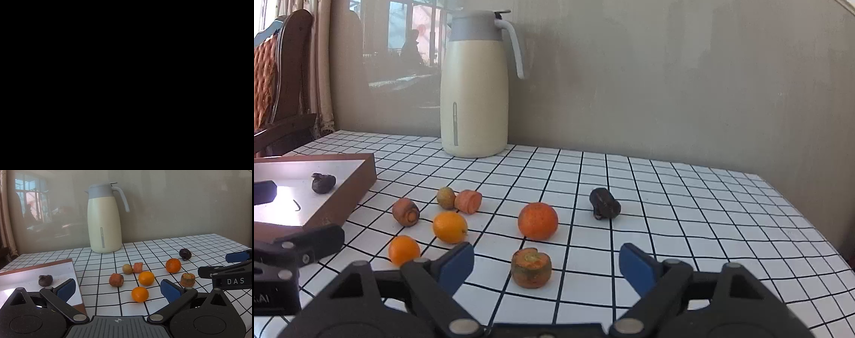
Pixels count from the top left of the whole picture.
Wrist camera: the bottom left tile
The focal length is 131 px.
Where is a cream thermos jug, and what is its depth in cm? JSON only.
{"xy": [104, 222], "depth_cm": 47.0}
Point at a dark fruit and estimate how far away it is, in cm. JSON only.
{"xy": [45, 280], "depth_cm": 29.2}
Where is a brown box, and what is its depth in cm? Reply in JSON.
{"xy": [31, 267], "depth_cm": 32.0}
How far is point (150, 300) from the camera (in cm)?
23.9
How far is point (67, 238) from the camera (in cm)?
61.7
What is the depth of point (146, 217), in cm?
61.1
